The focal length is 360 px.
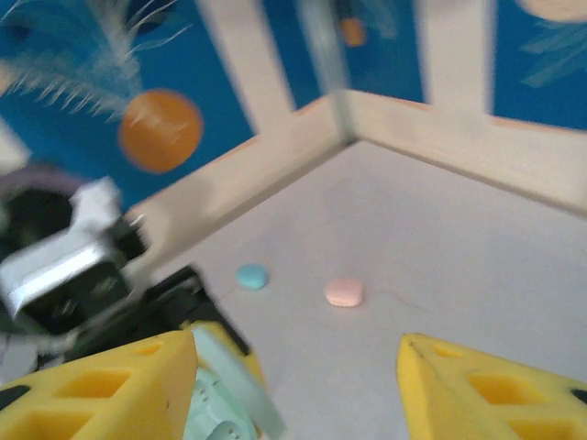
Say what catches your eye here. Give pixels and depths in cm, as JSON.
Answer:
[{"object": "pink case", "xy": [344, 292], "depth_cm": 54.4}]

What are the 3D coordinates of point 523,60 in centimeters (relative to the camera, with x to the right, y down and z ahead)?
(33.1, -22.5, 50.6)

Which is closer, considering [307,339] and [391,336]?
[391,336]

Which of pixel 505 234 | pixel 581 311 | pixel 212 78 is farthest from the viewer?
pixel 212 78

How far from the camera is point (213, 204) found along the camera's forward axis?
861 mm

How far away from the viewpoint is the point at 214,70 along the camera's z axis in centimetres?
73.8

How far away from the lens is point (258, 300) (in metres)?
0.621

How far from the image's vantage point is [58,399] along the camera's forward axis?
60 mm

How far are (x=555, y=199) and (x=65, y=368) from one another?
69.6cm

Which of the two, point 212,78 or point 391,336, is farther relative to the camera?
point 212,78

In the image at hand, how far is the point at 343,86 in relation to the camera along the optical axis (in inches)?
34.98

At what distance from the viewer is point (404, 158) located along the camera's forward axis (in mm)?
805

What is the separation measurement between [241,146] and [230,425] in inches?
28.96

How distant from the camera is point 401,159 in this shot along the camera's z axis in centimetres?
80.3

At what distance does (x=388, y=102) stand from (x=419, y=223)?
0.304 m

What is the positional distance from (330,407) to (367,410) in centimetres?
4.5

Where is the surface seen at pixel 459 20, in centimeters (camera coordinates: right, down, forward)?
(26.2, -30.8, 55.4)

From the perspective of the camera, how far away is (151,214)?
31.10 inches
